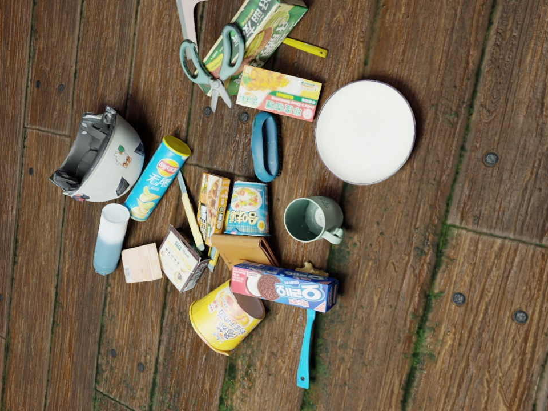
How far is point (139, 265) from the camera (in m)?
1.255
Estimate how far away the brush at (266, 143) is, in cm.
107.0
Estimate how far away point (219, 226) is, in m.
1.172
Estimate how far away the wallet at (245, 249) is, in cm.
110.7
